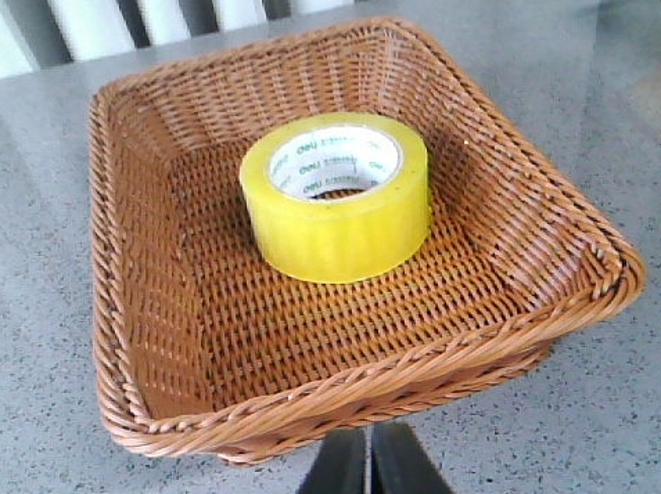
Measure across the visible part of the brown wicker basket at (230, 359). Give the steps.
Real span ≈ 24.0 cm
Edge pixels: (94, 299), (543, 157)
Apparent span = √((543 − 94)² + (299 − 157)²) = 471 px
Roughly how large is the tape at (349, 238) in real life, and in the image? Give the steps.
Real span ≈ 10.2 cm
Edge pixels: (247, 202), (426, 193)
Apparent span = √((426 − 247)² + (202 − 193)²) = 179 px
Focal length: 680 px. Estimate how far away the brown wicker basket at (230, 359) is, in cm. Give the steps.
Depth = focal length × real span ÷ apparent span = 680 × 24.0 ÷ 471 = 34.6 cm
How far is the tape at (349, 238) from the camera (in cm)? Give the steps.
Depth = focal length × real span ÷ apparent span = 680 × 10.2 ÷ 179 = 38.7 cm
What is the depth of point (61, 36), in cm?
67.2
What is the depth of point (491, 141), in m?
0.403
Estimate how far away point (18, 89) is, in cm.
63.9
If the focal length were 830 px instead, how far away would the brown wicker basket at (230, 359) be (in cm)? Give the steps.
Depth = focal length × real span ÷ apparent span = 830 × 24.0 ÷ 471 = 42.3 cm
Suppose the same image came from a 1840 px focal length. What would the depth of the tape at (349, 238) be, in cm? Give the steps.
Depth = focal length × real span ÷ apparent span = 1840 × 10.2 ÷ 179 = 104.8 cm
